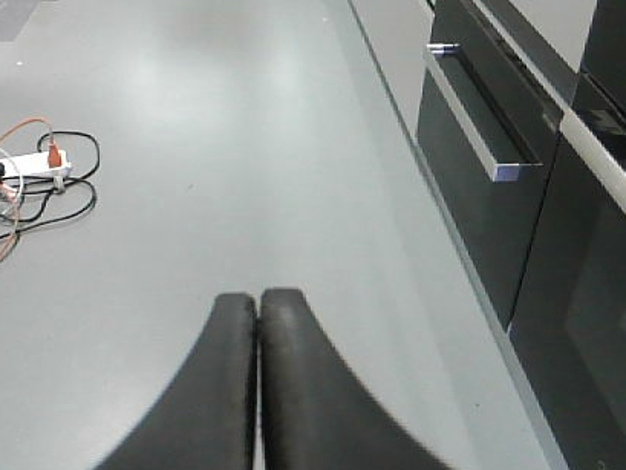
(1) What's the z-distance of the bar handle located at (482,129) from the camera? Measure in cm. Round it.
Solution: 123 centimeters
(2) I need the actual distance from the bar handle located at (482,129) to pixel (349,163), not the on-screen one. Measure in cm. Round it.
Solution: 64 centimeters
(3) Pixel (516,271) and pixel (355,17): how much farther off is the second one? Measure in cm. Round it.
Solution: 135 centimeters
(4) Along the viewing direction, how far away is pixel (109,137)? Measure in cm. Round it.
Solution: 189 centimeters
